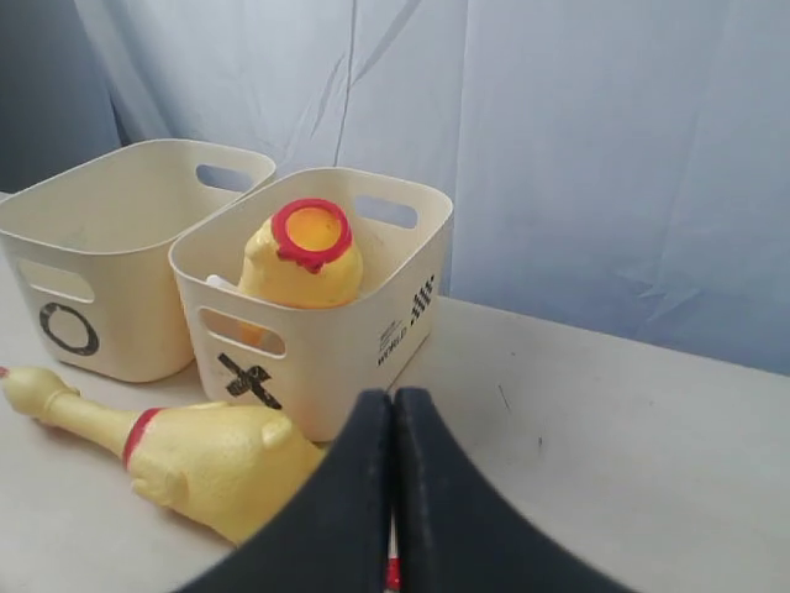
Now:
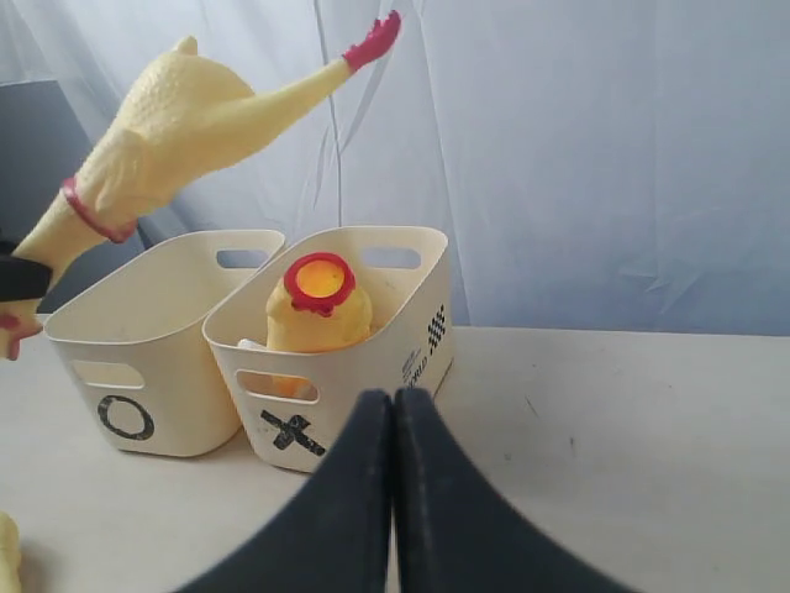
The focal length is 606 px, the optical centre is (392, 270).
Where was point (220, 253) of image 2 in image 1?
[201, 168]
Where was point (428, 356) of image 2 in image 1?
[409, 326]
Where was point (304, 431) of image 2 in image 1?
[262, 384]
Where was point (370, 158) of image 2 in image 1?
[383, 97]
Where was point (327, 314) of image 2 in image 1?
[315, 270]
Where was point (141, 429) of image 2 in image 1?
[84, 344]
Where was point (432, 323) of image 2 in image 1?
[419, 292]
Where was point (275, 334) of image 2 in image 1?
[251, 278]
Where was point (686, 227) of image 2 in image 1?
[697, 241]
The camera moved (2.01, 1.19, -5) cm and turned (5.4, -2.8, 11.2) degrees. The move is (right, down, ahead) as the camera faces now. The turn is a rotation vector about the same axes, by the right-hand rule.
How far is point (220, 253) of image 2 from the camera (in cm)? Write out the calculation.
In image 1: (201, 168)
Lens distortion: small
With the camera's turn undone = (201, 168) rotated by (-5.4, 2.8, -11.2) degrees = (224, 262)
Shift in y = 262 − 253 = 9 px, too small to triangulate
Depth by eye ≈ 77.5 cm
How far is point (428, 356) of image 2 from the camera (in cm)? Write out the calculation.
In image 1: (409, 326)
Lens distortion: small
With the camera's turn undone = (409, 326) rotated by (-5.4, 2.8, -11.2) degrees = (455, 377)
Shift in x = 455 − 428 = 27 px
Pixels from centre = 455 − 392 = 63 px
Depth = (focal length × move right − pixels from centre × move ahead) / shift = (606 × 2.01 − 63 × (-5)) / 27 = (1218.06 − (-315)) / 27 = 1533.06 / 27 = 56.8 cm
